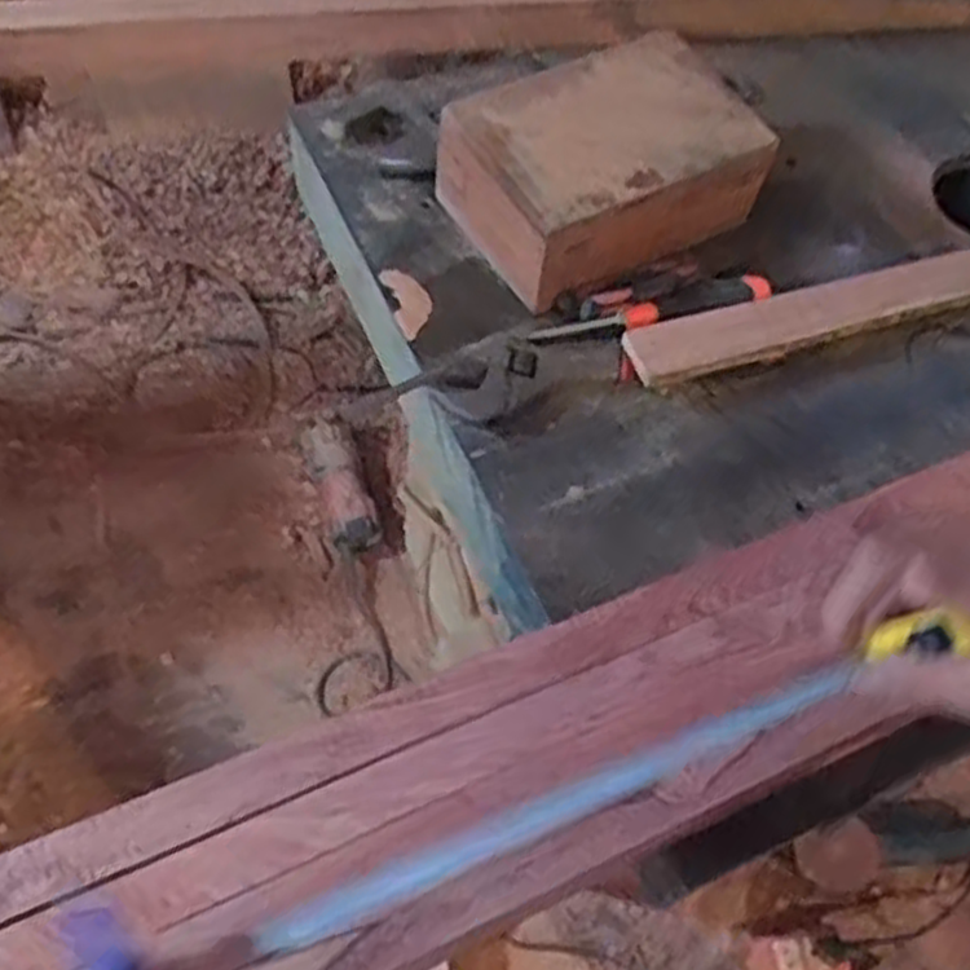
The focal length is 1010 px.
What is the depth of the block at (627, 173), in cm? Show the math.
Opposite edges: (456, 225), (742, 99)
True span across the view ≈ 23.3 cm
Apparent span = √((742 - 456)² + (225 - 99)²) = 313 px
Distance = focal length × true span / apparent span = 1010 × 23.3 / 313 = 75.2 cm
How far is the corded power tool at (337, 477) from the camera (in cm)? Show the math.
Opposite edges: (320, 418), (360, 551)
True span across the view ≈ 20.3 cm
Apparent span = √((360 - 320)² + (551 - 418)²) = 139 px
Distance = focal length × true span / apparent span = 1010 × 20.3 / 139 = 147.5 cm
